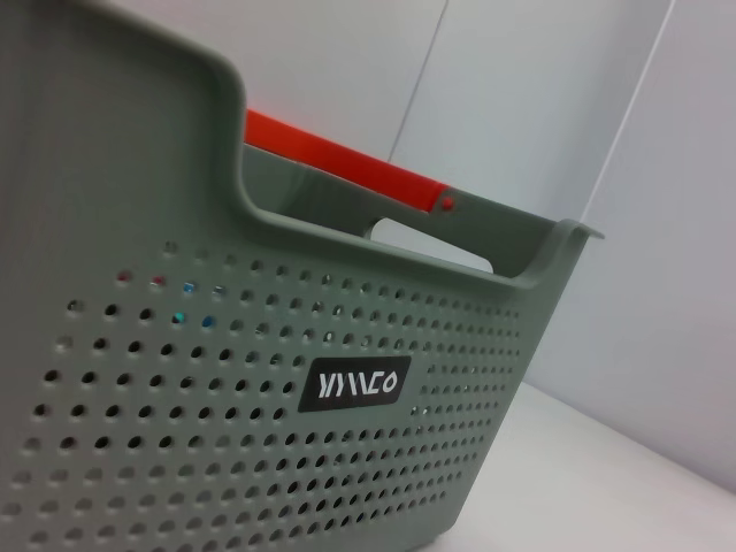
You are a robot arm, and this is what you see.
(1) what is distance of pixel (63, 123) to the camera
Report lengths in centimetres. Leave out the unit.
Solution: 16.6
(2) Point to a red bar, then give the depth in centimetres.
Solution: (346, 161), 53.0 centimeters
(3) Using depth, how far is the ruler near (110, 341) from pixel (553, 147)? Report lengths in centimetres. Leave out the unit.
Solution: No ruler in this image
